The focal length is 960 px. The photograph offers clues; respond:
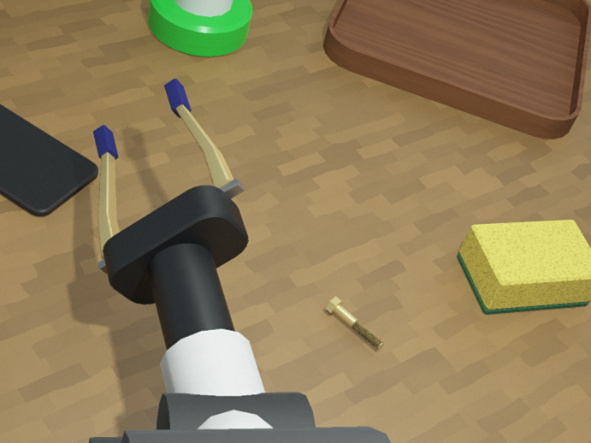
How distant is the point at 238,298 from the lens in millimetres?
728

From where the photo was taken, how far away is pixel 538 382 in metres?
0.73

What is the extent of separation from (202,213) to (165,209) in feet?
0.10

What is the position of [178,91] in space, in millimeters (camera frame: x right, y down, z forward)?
(-87, -97, 710)

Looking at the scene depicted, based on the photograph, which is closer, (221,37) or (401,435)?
(401,435)

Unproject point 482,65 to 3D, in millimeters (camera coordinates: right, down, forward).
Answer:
(197, -164, 1012)

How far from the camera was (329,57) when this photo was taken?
0.97 m

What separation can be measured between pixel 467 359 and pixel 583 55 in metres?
0.44

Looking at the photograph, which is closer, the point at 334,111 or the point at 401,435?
the point at 401,435

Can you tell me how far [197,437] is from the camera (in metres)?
0.28

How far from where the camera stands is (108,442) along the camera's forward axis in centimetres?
47.7

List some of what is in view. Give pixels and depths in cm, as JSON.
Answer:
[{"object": "tray", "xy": [470, 44], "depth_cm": 103.5}, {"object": "phone", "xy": [12, 153], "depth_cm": 77.2}, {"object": "bolt", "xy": [352, 322], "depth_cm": 72.4}, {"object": "sponge", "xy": [529, 266], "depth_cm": 76.2}]

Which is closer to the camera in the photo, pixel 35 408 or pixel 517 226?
pixel 35 408

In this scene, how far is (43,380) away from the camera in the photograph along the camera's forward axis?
64.3 centimetres

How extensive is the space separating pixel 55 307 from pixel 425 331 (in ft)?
0.92

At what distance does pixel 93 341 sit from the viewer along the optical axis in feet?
2.21

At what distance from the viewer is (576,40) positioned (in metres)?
1.09

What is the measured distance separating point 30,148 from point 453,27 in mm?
498
